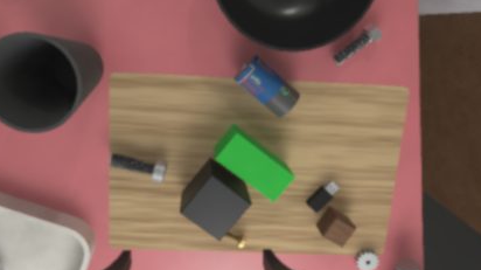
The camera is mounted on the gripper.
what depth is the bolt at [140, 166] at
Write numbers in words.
Forty centimetres.
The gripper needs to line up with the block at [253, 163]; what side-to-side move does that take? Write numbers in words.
Right: five centimetres.
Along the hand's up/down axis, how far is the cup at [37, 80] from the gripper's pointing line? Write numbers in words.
Up: six centimetres.
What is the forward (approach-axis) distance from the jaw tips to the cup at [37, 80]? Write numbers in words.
Twenty-one centimetres.
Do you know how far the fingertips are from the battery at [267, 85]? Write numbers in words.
Twenty-three centimetres.
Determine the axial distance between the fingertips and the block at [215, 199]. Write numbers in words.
Twenty centimetres.
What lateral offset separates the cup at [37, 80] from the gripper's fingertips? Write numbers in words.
Left: fifteen centimetres.
